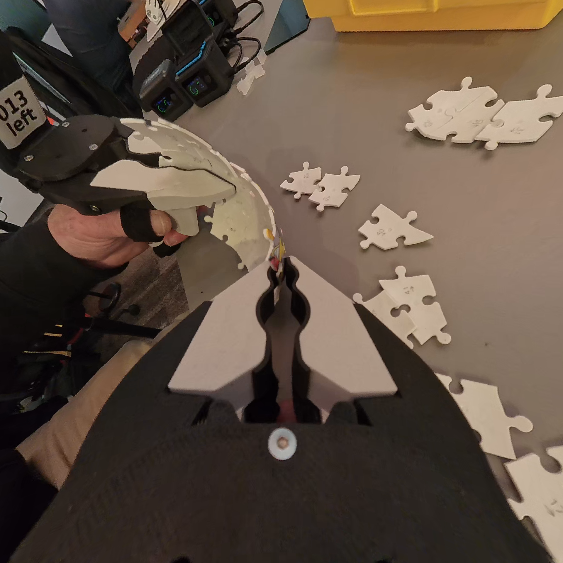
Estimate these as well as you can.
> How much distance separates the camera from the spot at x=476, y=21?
6.3 inches
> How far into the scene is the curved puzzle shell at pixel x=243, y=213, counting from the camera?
6.8 inches
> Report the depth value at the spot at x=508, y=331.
4.2 inches
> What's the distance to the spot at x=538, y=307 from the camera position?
4.1 inches
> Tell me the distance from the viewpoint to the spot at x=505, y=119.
5.3 inches
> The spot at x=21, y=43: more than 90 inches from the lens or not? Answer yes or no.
no
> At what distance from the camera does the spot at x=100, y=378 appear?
10.8 inches
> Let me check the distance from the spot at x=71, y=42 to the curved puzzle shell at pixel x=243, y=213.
71.9 inches
